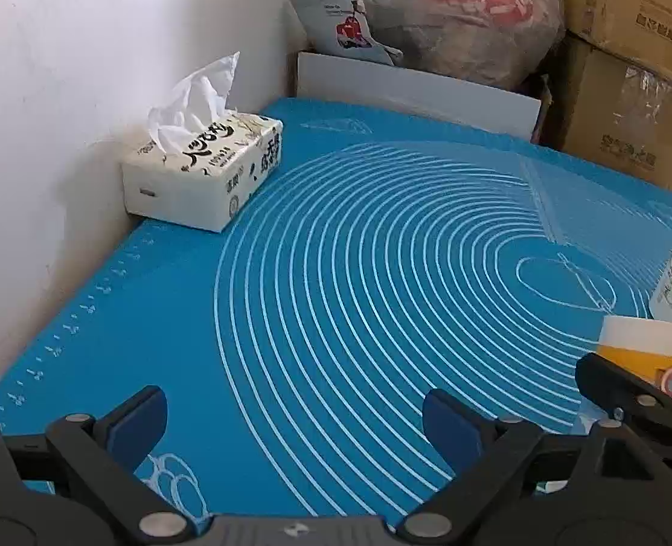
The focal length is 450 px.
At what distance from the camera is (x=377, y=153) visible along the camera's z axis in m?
0.484

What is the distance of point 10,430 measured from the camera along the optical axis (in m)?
0.176

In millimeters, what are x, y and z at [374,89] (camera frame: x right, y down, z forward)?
(58, -265, 612)

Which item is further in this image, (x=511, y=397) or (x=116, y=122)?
(x=116, y=122)

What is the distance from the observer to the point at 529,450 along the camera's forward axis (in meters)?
0.082

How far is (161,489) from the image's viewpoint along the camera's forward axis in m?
0.172

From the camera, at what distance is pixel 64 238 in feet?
0.868

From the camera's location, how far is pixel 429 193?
422 mm

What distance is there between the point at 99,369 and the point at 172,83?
0.259 metres

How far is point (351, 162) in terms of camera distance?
460 millimetres

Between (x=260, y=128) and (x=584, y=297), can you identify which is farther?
(x=260, y=128)

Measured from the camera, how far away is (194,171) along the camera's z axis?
0.303m

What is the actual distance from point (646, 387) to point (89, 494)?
167 mm

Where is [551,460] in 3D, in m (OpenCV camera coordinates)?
(0.049, 0.041, 0.086)

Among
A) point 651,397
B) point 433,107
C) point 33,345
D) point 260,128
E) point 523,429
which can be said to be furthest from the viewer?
point 433,107

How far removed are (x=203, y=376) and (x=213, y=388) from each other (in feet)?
0.033

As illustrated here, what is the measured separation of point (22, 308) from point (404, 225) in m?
0.294

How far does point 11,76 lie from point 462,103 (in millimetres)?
554

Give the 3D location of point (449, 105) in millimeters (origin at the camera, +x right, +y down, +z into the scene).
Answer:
(163, -236, 594)

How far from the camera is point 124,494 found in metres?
0.062

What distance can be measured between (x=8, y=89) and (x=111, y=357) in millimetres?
164

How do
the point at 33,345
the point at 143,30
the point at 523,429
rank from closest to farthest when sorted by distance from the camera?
the point at 523,429
the point at 33,345
the point at 143,30
